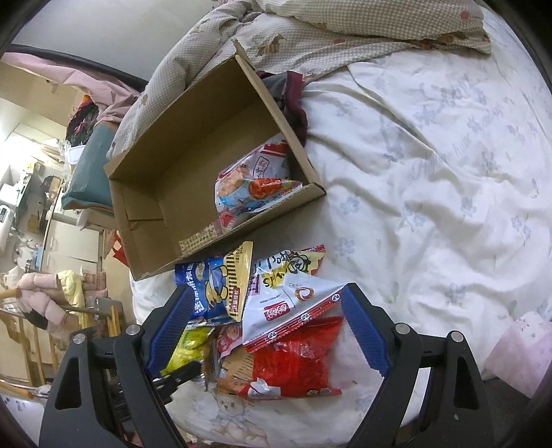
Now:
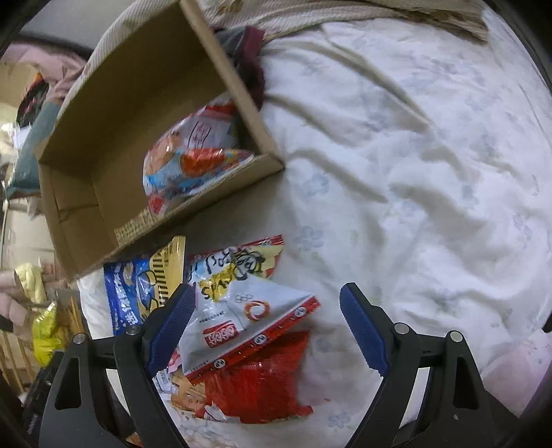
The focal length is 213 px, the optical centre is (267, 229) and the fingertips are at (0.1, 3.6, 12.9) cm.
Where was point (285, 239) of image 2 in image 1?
[326, 248]
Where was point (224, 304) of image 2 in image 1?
[280, 289]
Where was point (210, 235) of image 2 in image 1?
[269, 243]
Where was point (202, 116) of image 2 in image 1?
[262, 153]
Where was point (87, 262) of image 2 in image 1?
[154, 266]
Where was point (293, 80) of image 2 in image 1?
[329, 121]
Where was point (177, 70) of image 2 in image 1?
[234, 110]
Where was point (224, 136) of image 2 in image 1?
[279, 169]
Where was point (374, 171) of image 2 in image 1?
[392, 193]
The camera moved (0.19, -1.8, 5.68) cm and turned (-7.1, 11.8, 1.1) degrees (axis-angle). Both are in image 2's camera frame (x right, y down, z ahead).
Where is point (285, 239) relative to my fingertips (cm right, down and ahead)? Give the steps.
Same point in image 1: (326, 248)
Lens distortion: small
Without the rotation = (326, 248) rotated by (7.1, -11.8, -1.1) degrees = (281, 221)
Parallax in y = 221 - 239 = -18 px
Pixels from centre = 221 - 229 = -8 px
Depth = (focal length * move down - pixels from centre * move ahead) / parallax = (213 * (-1.8) - (-8) * 5.68) / (-18) = (-383.4 - (-45.44)) / (-18) = -337.96 / (-18) = 18.8 cm
Right of the camera = (x - centre x) * depth / focal length = (285 - 267) * 18.8 / 213 = 1.6 cm
Down from the camera = (y - centre y) * depth / focal length = (239 - 229) * 18.8 / 213 = 0.9 cm
Offset = (right, down, depth) - fingertips = (1.6, 0.9, 18.8) - (0.1, 3.6, 12.9) = (1.5, -2.7, 5.9) cm
Between the fingers? no
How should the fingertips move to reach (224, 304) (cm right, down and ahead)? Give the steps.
Same point in image 1: (280, 289)
Lens distortion: small
Without the rotation = (280, 289) rotated by (7.1, -11.8, -1.1) degrees = (237, 262)
Parallax in y = 262 - 304 = -42 px
Pixels from centre = 262 - 229 = 33 px
Depth = (focal length * move down - pixels from centre * move ahead) / parallax = (213 * (-1.8) - 33 * 5.68) / (-42) = (-383.4 - 187.44) / (-42) = -570.84 / (-42) = 13.6 cm
Right of the camera ~ -2.9 cm
Down from the camera ~ 5.1 cm
Offset = (right, down, depth) - fingertips = (-2.9, 5.1, 13.6) - (0.1, 3.6, 12.9) = (-3.0, 1.5, 0.7) cm
Between the fingers? maybe
